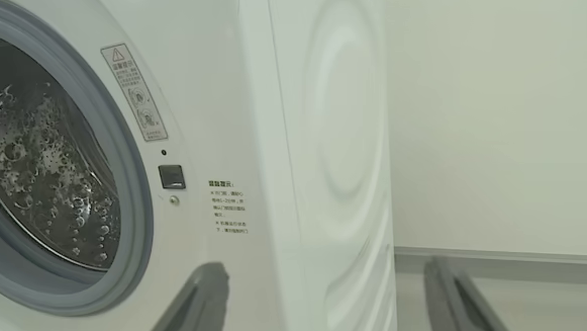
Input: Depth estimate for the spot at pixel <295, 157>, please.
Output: 44.4 centimeters.
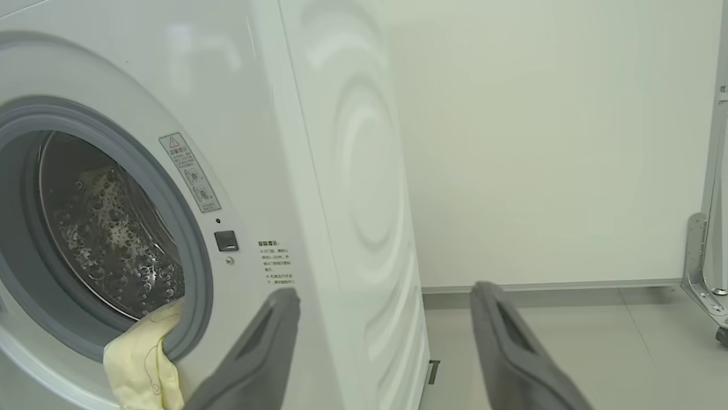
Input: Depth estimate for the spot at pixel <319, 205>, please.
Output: 44.0 centimeters.
